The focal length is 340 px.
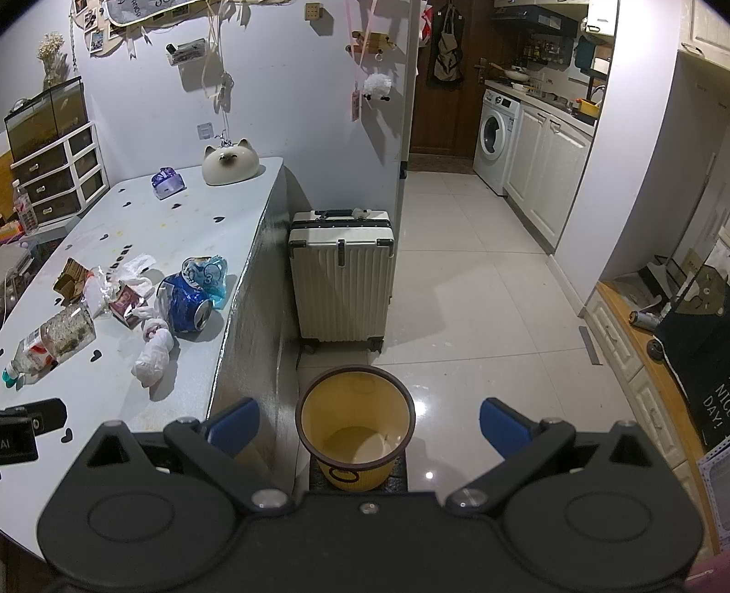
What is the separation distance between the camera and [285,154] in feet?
3.501

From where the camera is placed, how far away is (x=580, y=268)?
158.7 cm

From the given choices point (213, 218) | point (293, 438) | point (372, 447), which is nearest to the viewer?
point (213, 218)

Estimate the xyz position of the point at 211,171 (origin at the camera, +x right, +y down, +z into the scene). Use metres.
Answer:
(-0.448, -0.368, 0.878)

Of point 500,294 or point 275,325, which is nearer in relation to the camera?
point 275,325

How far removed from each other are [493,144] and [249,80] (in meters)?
2.241

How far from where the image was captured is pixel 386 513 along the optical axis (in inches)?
1.98

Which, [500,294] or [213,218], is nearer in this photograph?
[213,218]

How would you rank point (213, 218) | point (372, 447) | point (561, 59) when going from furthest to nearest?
point (561, 59) → point (372, 447) → point (213, 218)

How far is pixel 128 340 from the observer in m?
0.479

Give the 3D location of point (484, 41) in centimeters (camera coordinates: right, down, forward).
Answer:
(106.1, -235.3, 233.0)

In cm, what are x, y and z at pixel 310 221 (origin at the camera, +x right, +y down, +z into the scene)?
(-18.9, -26.0, 114.9)

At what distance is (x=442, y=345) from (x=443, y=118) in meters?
2.412

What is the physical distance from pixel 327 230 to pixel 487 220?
61.59 inches

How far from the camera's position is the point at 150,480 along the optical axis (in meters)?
0.052

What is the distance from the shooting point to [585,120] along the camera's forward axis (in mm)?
1387

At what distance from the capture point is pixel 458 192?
2596 mm

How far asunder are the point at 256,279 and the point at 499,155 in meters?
2.424

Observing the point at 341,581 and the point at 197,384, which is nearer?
the point at 341,581

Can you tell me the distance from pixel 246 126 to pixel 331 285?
24.83 inches

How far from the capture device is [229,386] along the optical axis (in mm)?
484

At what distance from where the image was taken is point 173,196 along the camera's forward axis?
87.9cm

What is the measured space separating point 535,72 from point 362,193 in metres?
2.563
